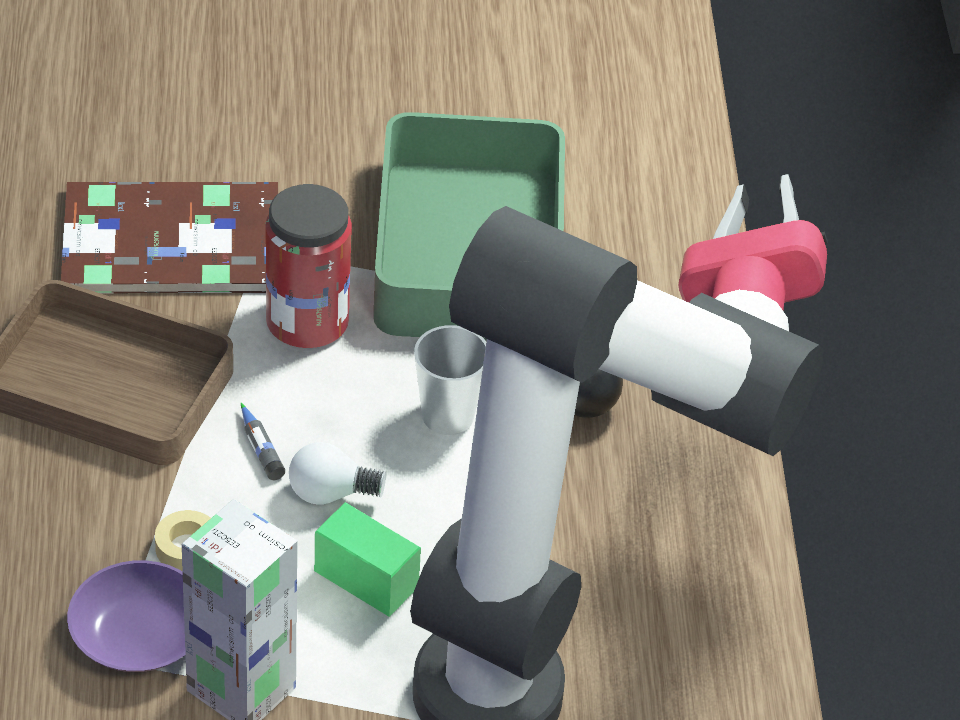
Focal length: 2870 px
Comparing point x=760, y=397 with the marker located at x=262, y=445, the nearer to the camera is point x=760, y=397.
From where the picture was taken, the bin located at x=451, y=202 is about 2.90 m away.
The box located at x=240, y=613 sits 2.33 m from the camera.
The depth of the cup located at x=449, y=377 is 2.70 m.
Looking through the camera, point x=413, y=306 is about 2.74 m away.
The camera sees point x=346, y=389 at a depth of 2.72 m.
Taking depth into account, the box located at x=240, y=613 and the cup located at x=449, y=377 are 0.45 m apart.
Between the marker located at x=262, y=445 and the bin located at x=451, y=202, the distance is 0.39 m.
